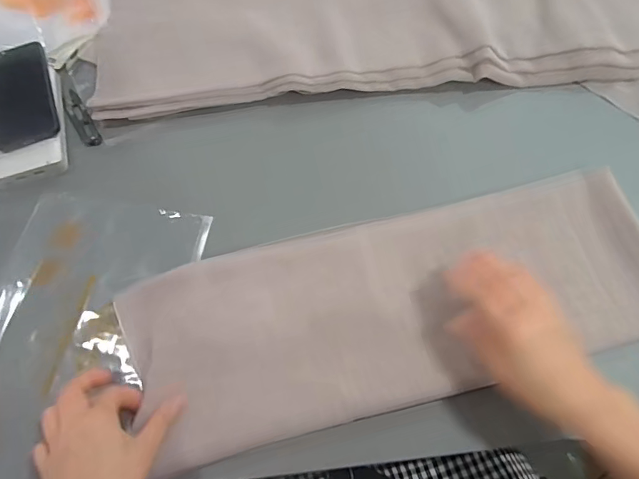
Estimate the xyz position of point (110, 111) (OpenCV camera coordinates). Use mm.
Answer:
(-262, -163, 526)

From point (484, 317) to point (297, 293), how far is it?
183mm

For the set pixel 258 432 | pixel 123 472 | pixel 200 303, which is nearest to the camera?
pixel 123 472

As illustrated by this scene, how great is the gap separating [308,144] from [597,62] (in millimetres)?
382

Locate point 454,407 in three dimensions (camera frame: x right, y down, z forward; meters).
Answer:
(0.126, 0.154, 0.396)

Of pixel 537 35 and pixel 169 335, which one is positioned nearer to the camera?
pixel 169 335

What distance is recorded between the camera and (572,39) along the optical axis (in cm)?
50.0

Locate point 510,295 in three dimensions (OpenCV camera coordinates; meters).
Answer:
(0.165, 0.047, 0.359)

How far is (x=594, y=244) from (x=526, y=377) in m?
0.19

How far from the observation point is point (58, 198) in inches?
19.40

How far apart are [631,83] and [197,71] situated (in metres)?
0.55

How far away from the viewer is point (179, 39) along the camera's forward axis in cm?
54.3

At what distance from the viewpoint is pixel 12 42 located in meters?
0.56

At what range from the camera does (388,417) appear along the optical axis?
1.324 ft

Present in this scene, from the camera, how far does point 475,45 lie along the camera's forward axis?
1.607ft

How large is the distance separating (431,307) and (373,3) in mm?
396

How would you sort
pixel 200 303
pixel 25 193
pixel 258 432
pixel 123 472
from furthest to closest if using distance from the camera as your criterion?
pixel 25 193
pixel 200 303
pixel 258 432
pixel 123 472

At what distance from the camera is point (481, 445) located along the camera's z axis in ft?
1.29

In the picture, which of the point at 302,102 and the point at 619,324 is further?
the point at 302,102

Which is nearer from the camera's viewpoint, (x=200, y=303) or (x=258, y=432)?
(x=258, y=432)

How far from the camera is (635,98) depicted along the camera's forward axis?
0.50m

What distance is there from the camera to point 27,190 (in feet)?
1.64

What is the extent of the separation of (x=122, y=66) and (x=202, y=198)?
0.22 m
